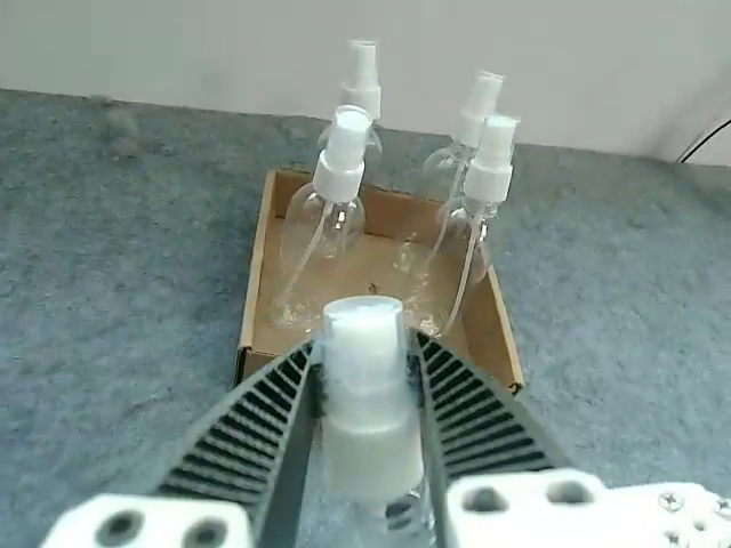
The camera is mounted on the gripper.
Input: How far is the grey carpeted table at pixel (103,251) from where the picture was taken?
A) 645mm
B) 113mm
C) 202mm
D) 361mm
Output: D
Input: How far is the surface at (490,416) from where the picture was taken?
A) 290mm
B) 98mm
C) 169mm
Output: B
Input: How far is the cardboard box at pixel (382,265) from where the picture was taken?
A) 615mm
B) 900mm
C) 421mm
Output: C
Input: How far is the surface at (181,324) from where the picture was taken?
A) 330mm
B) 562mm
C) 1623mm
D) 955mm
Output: A
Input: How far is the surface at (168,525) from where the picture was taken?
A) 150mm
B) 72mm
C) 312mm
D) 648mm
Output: B
